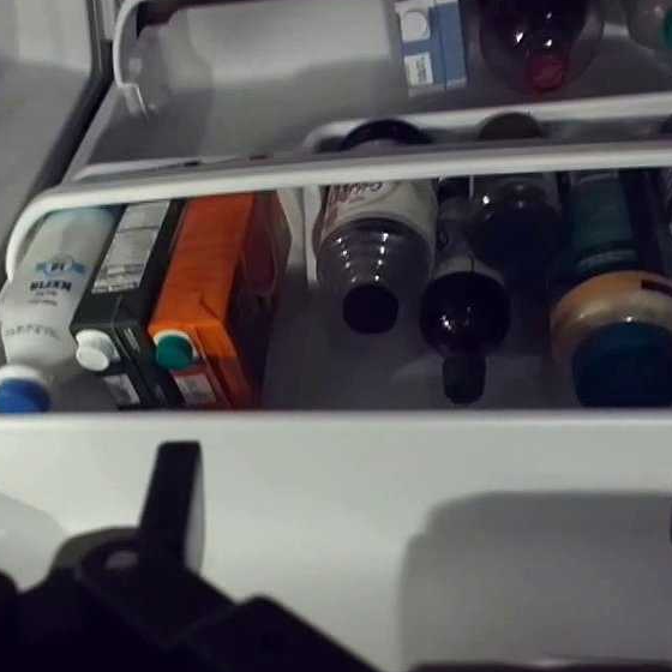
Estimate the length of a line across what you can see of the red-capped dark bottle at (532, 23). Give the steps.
Actual span ~ 10.9 cm
Edges: (480, 26), (601, 20)
Span in pixels = sqrt((601 - 480)**2 + (26 - 20)**2) = 121 px
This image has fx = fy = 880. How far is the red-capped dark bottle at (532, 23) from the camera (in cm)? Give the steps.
Distance from the camera = focal length * actual span / span in pixels = 880 * 10.9 / 121 = 79.3 cm
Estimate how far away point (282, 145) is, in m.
0.987
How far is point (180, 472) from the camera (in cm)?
14.5
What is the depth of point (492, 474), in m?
0.536
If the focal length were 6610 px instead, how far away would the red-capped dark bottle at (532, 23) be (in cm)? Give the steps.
Distance from the camera = focal length * actual span / span in pixels = 6610 * 10.9 / 121 = 595.4 cm
